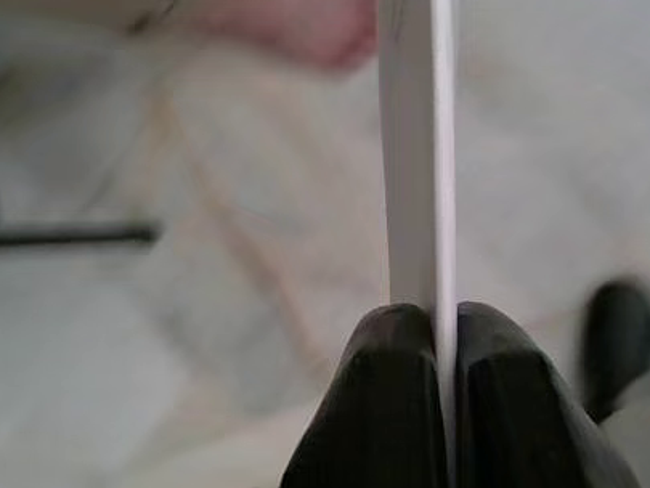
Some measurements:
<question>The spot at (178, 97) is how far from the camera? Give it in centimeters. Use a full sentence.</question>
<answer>The range from the camera to the spot at (178, 97) is 83.6 centimeters.</answer>
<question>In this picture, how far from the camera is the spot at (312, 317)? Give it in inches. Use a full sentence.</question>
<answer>The spot at (312, 317) is at a depth of 28.4 inches.</answer>
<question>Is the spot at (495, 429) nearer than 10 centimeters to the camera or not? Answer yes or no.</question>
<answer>Yes</answer>
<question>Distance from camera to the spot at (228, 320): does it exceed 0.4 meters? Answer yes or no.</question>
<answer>Yes</answer>
